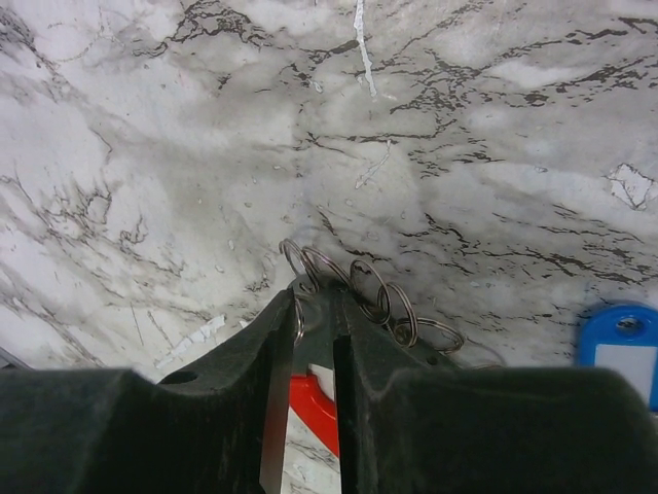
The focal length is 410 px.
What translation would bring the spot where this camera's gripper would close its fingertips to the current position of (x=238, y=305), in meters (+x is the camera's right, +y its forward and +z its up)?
(-0.037, 0.043, -0.008)

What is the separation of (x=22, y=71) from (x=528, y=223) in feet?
0.816

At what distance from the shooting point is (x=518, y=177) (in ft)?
0.362

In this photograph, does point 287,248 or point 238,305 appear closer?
point 287,248

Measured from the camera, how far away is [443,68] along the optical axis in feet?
0.357

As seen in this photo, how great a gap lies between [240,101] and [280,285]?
7.5 centimetres

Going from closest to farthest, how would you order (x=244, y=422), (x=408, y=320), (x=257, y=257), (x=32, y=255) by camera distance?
(x=244, y=422) < (x=408, y=320) < (x=257, y=257) < (x=32, y=255)

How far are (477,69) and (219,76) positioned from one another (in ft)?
0.296

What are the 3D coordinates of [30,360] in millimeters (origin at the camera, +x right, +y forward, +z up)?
(-290, 386, -108)

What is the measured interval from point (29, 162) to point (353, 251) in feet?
0.706

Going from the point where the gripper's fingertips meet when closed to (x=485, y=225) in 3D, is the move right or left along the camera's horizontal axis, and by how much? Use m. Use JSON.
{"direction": "right", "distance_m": 0.053}

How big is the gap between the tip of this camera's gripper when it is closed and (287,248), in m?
0.025

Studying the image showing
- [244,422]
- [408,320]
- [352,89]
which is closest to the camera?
[244,422]

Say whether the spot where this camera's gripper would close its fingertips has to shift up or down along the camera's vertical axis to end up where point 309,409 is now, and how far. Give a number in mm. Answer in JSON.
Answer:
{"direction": "down", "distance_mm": 56}

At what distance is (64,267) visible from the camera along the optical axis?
10.62 inches

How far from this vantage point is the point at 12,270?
317 mm

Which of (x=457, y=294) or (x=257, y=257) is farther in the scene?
(x=257, y=257)

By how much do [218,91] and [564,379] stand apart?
14.8 centimetres

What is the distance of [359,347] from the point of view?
0.298 ft

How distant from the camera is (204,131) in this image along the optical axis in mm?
160

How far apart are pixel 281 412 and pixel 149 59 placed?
0.470 ft

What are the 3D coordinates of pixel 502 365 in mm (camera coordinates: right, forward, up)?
(58, 135, -39)

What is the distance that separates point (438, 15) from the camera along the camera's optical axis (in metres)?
0.105

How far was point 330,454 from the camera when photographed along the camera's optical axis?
20.3cm

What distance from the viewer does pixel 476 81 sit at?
0.349 feet

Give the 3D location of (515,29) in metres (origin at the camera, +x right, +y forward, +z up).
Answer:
(0.045, 0.098, 0.053)
